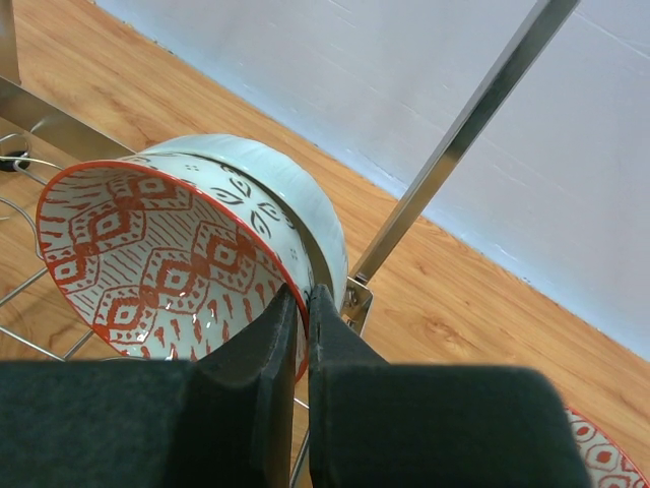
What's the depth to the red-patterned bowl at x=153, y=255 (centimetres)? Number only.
18.3
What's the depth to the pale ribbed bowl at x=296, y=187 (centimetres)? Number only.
14.7
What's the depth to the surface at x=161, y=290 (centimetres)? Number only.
18.7
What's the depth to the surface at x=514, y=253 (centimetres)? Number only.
48.6
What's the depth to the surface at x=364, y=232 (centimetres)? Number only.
40.5
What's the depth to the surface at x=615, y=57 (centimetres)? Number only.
34.9
